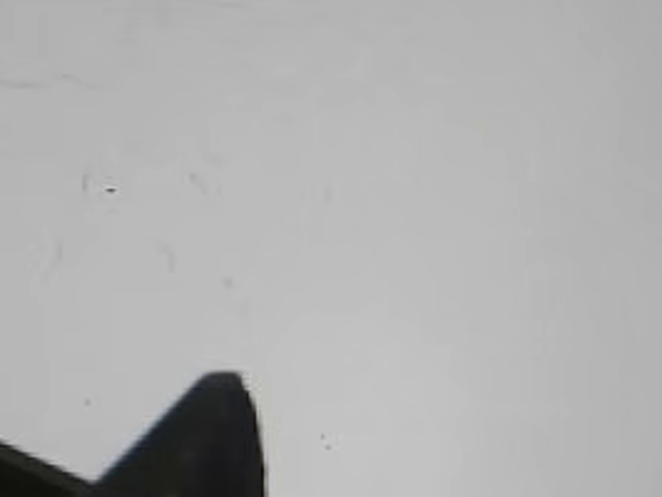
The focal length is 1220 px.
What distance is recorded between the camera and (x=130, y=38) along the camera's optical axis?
487 mm

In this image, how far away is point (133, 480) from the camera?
0.322 ft

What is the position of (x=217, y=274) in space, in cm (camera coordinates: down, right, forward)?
(0.9, -3.7, 41.4)

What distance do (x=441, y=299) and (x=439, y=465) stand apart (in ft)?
0.195

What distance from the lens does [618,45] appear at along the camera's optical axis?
0.462m

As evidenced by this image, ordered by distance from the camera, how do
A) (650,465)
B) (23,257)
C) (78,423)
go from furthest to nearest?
(23,257), (78,423), (650,465)

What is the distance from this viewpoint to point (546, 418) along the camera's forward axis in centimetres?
36.8

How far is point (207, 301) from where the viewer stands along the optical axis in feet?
1.338

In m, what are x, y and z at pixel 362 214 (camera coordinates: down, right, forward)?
(-0.012, 0.011, 0.423)

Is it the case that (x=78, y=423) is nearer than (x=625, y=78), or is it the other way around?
(x=78, y=423)

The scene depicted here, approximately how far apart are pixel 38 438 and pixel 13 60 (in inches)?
6.51

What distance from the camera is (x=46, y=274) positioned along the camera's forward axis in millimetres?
422

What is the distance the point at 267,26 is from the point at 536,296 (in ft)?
0.540

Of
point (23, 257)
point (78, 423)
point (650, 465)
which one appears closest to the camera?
point (650, 465)

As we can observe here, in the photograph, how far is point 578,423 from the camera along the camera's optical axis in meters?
0.366

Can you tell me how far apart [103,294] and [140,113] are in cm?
8.1

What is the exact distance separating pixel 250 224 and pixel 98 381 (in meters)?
0.072

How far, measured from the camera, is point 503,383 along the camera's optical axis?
37.7cm

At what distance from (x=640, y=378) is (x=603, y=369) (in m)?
0.012

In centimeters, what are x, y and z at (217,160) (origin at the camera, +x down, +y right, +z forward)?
(-3.2, -4.0, 44.5)

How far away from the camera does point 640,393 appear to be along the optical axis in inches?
14.55

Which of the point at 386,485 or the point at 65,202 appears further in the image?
the point at 65,202

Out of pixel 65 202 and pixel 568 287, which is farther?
pixel 65 202
